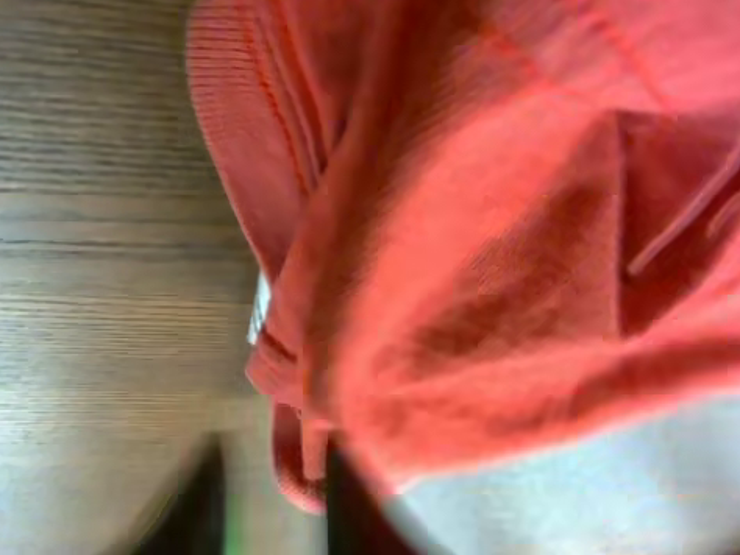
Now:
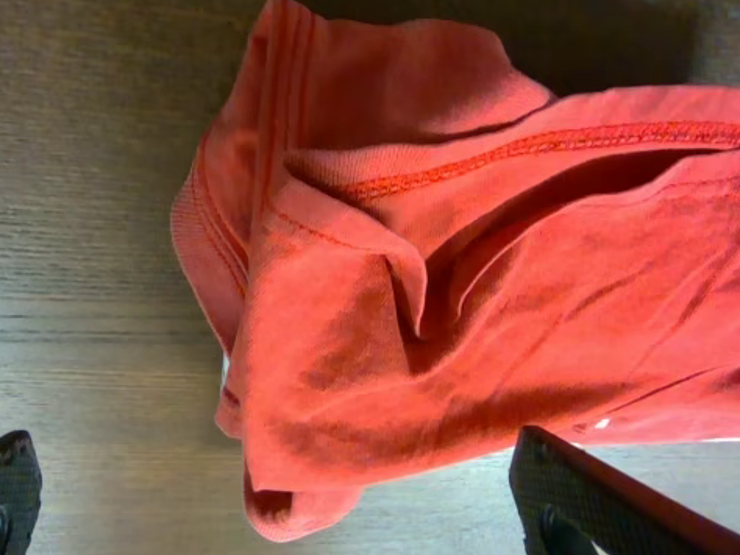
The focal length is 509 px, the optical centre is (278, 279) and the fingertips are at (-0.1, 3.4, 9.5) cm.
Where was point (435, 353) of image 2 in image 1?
[658, 300]
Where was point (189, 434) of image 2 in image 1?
[199, 379]
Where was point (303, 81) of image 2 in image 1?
out of view
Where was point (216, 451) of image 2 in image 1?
[233, 398]
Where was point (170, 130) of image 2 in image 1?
out of view
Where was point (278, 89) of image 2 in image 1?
out of view
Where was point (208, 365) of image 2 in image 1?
[233, 291]
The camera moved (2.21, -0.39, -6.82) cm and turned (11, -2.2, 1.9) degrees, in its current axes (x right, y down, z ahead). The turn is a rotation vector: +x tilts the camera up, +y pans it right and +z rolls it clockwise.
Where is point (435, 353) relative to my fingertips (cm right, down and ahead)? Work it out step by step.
Match in image 1: (658, 300)
Lens distortion: small
With the camera's turn undone = (658, 300) rotated by (-11, 2.2, -1.9) degrees = (702, 388)
Disparity in x = 702 - 435 = 267 px
Pixels from centre = 702 - 278 = 424 px
Depth = (focal length * move right - pixels from centre * move ahead) / disparity = (509 * 2.21 - 424 * (-6.82)) / 267 = (1124.89 - (-2891.68)) / 267 = 4016.57 / 267 = 15.0 cm
Right of the camera = (x - centre x) * depth / focal length = (435 - 278) * 15.0 / 509 = 4.6 cm
Down from the camera = (y - centre y) * depth / focal length = (353 - 279) * 15.0 / 509 = 2.2 cm
Offset = (right, down, depth) - fingertips = (4.6, 2.2, 15.0) - (-0.1, 3.4, 9.5) = (4.7, -1.2, 5.5) cm
Between the fingers? no
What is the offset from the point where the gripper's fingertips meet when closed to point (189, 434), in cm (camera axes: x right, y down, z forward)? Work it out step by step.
Match in image 1: (199, 379)
Lens distortion: small
With the camera's turn undone = (199, 379) rotated by (-11, 2.2, -1.9) degrees = (220, 487)
Disparity in y = 487 - 434 = 53 px
Pixels from centre = 487 - 279 = 208 px
Depth = (focal length * move down - pixels from centre * move ahead) / disparity = (509 * (-0.39) - 208 * (-6.82)) / 53 = (-198.51 - (-1418.56)) / 53 = 1220.05 / 53 = 23.0 cm
Right of the camera = (x - centre x) * depth / focal length = (189 - 278) * 23.0 / 509 = -4.0 cm
Down from the camera = (y - centre y) * depth / focal length = (434 - 279) * 23.0 / 509 = 7.0 cm
Offset = (right, down, depth) - fingertips = (-4.0, 7.0, 23.0) - (-0.1, 3.4, 9.5) = (-3.9, 3.6, 13.5) cm
Between the fingers? no
